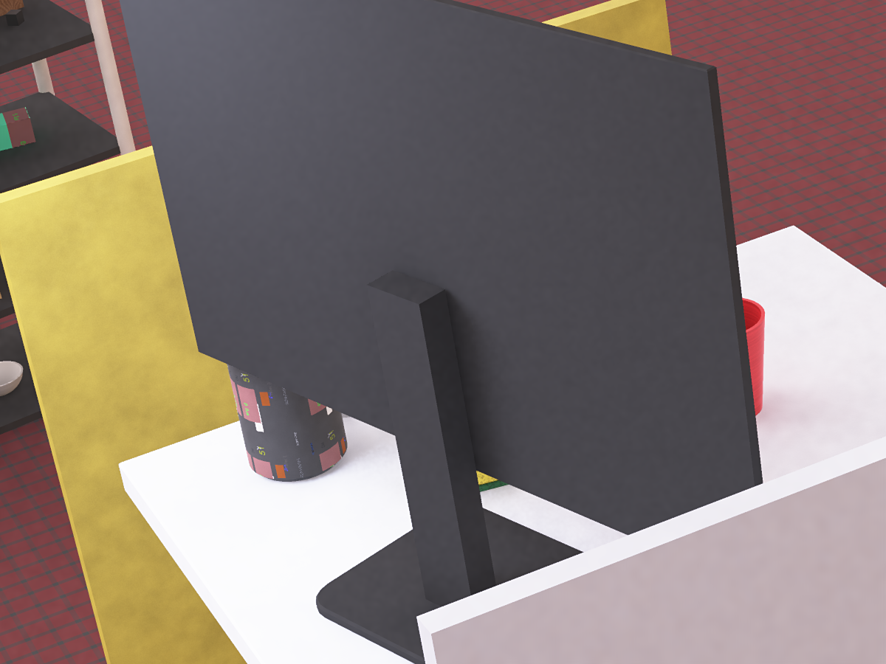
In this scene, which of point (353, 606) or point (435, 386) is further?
point (353, 606)

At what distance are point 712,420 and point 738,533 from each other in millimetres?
181

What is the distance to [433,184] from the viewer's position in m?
1.80

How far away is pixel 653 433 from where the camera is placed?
1743mm

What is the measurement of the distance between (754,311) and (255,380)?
41.0 centimetres

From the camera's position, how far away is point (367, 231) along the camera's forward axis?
6.194 feet

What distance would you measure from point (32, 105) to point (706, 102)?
8.141 ft

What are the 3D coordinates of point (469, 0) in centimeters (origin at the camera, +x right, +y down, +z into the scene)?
(5.1, -62.5, 499.8)

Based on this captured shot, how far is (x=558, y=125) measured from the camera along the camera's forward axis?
5.498 ft

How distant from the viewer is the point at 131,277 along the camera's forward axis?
2.47 m

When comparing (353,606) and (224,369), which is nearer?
(353,606)

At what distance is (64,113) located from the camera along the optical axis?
12.703ft

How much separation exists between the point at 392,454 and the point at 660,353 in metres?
0.55

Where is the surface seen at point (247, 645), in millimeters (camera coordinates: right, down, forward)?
(-147, 236, 2001)

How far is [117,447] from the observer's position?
2.54 meters

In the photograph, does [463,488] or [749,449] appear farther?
[463,488]

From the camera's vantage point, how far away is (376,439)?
88.02 inches

